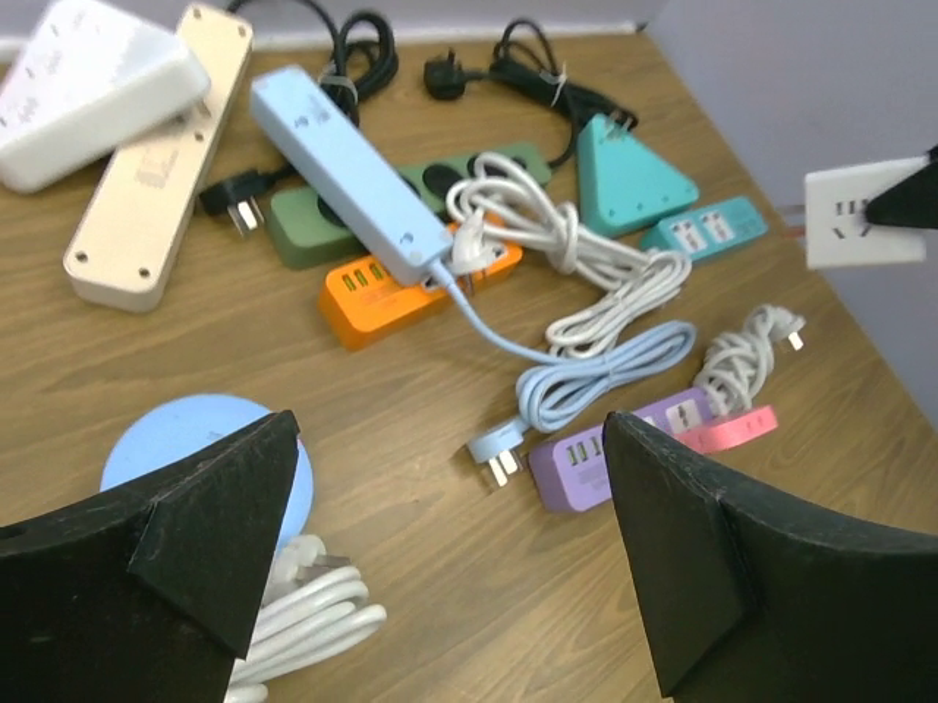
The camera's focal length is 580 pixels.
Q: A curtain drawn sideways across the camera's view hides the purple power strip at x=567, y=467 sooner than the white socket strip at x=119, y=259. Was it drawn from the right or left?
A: Right
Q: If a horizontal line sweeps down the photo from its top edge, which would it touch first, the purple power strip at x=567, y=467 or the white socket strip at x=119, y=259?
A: The white socket strip
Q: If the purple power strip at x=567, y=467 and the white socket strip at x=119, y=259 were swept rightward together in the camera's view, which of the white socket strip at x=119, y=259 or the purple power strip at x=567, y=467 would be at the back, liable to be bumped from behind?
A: The white socket strip
